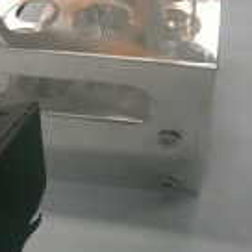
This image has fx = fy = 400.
The spot at pixel <8, 78> — depth (inches)?
5.8 inches
The spot at pixel <226, 69> — depth (inches)?
8.9 inches
The spot at pixel <197, 10> — depth (inches)?
5.3 inches
